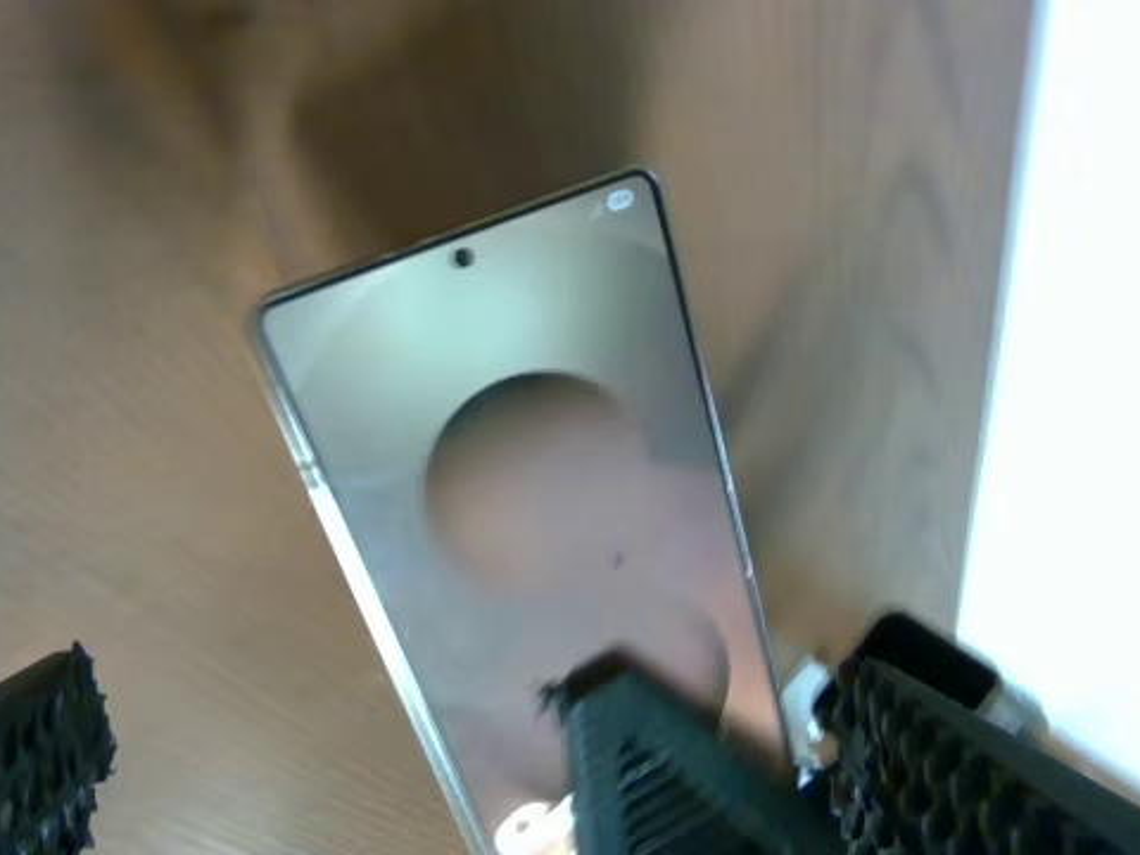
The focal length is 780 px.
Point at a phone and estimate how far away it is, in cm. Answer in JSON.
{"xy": [488, 376], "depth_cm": 14.0}
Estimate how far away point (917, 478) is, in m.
0.541
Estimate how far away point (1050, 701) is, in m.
0.804
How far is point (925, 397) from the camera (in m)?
0.475
